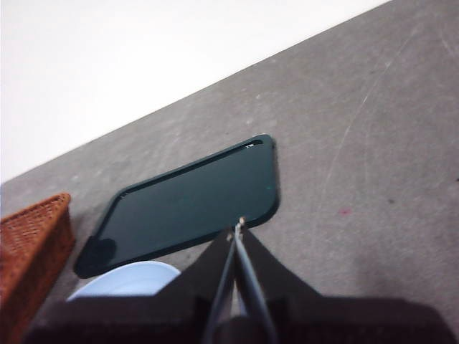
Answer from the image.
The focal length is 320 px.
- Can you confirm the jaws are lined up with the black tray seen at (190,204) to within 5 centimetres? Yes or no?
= No
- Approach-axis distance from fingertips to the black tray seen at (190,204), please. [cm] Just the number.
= 24.4
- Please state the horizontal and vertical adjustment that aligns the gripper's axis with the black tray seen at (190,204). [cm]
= left 5.4; down 10.7
